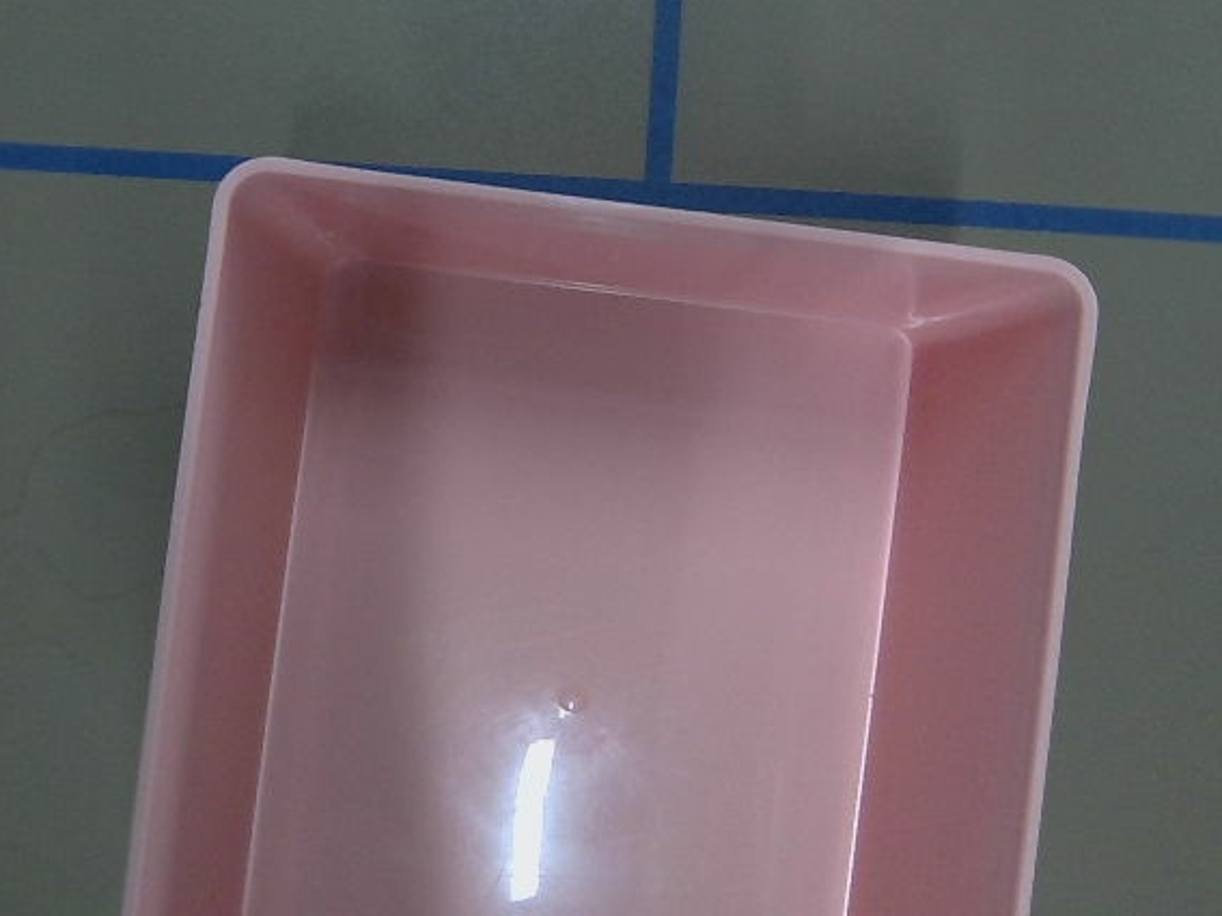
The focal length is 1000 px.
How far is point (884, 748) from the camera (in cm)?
36.3
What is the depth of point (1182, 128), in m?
0.38
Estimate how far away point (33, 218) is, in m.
0.38
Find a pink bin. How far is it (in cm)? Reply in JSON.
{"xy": [621, 544], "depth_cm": 37.4}
